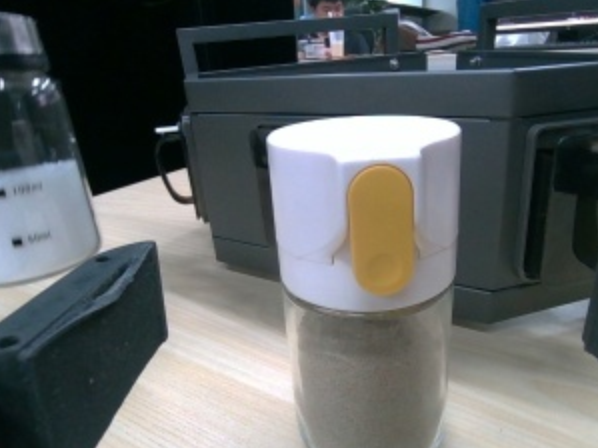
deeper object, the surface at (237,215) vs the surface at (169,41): the surface at (169,41)
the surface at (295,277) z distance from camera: 0.131 m
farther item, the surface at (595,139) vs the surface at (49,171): the surface at (49,171)
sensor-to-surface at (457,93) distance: 0.186 m
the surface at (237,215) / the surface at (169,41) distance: 1.461 m
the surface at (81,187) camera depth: 0.222 m
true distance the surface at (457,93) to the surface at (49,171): 0.186 m
